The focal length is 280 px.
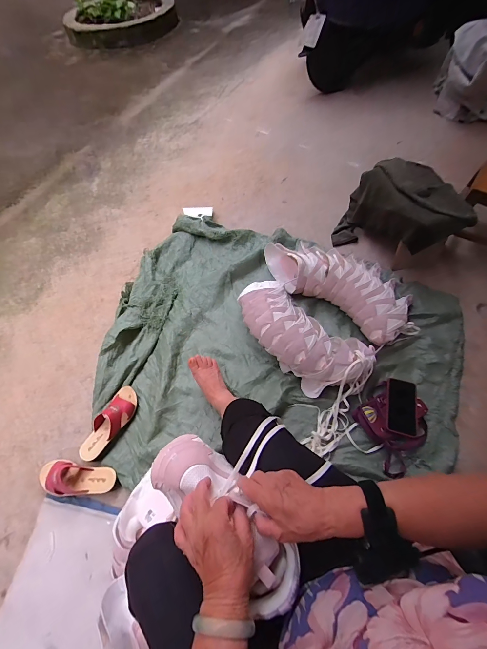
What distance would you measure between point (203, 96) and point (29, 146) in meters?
1.24

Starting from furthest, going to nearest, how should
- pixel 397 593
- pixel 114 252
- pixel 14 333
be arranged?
pixel 114 252
pixel 14 333
pixel 397 593

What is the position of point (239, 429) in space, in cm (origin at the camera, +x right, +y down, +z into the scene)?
(-0.8, 19.7, 53.4)

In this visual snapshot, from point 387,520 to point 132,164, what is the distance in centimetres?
197.9

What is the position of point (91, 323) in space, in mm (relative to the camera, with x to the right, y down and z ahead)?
(-592, -5, 1104)

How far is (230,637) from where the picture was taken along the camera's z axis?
0.923ft

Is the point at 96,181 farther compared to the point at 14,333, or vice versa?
the point at 96,181

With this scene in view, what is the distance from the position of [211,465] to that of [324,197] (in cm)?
132.3

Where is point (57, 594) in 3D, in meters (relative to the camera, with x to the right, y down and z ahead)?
(-0.442, 0.643, 0.676)

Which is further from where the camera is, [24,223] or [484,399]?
[24,223]

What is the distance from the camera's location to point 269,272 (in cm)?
117.5

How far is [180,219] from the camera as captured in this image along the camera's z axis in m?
1.26

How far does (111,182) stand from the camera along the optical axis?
63.24 inches

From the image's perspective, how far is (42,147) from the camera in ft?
6.10

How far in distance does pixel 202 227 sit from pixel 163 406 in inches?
30.64

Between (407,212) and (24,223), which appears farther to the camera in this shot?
(24,223)

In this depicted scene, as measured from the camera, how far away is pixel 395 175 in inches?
40.13

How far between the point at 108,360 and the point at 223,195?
1.03 m

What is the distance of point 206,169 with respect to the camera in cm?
161.0

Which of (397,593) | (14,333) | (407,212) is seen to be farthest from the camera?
(14,333)

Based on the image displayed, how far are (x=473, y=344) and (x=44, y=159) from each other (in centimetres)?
244.6

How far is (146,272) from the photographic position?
1.16 metres

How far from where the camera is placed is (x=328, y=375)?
85.2 cm
